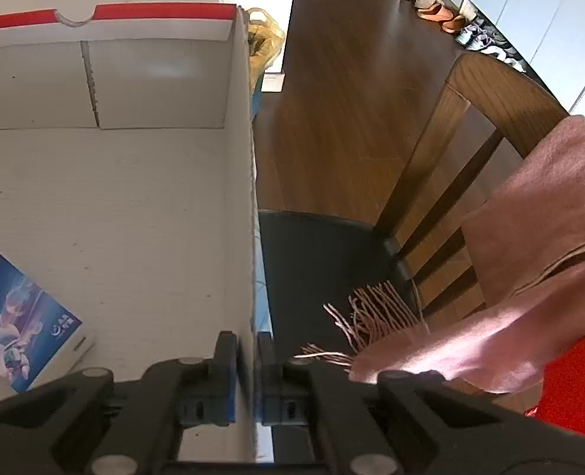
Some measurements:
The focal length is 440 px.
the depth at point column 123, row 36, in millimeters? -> 240 millimeters
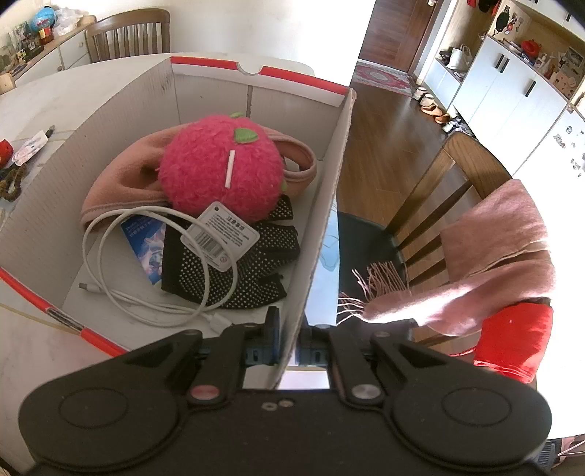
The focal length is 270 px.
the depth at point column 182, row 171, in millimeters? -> 164 millimeters
